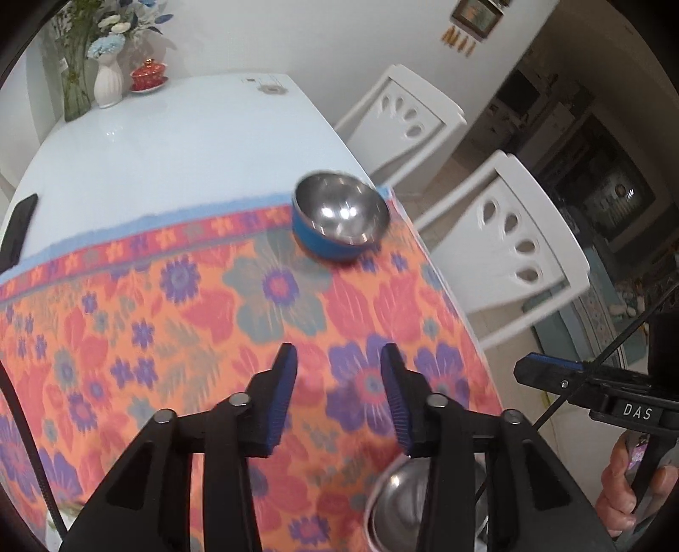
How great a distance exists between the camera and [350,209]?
0.33 m

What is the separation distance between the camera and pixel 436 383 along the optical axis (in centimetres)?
28.4

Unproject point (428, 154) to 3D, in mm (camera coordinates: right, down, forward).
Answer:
(230, -323, 568)

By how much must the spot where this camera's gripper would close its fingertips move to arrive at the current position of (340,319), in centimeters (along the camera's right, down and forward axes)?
(0.4, 0.6, 16.0)

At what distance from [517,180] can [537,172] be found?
5127 millimetres

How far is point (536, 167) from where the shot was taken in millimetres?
3594

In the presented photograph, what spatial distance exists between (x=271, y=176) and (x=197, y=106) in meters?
0.33

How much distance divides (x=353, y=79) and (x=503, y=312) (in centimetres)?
166.2

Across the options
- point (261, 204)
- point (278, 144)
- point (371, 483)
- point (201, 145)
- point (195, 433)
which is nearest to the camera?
point (195, 433)

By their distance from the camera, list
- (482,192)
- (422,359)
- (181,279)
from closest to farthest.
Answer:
1. (181,279)
2. (422,359)
3. (482,192)

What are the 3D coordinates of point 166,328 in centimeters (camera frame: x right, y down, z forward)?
(-17.2, 4.6, 22.1)

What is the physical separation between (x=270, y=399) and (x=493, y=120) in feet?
14.76

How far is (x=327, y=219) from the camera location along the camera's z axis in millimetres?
333

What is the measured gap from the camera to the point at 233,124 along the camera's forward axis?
0.43 meters

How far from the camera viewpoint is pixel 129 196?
0.28 m

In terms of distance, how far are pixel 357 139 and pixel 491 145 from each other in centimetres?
410.6

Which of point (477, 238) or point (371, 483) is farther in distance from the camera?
point (477, 238)

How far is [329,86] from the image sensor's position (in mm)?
758

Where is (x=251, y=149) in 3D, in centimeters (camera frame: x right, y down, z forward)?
(-15.0, -23.7, 40.1)

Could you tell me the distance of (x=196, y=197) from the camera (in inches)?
12.38

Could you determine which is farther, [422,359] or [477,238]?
[477,238]

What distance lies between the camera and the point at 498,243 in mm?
507

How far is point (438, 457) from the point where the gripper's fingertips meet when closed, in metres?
0.08

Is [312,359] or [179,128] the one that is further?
[179,128]

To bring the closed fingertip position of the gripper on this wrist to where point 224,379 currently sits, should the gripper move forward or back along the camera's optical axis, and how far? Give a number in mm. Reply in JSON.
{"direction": "forward", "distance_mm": 90}

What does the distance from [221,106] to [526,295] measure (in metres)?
0.81

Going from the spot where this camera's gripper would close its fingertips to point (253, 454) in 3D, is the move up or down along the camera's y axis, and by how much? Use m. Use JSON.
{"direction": "down", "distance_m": 0.020}
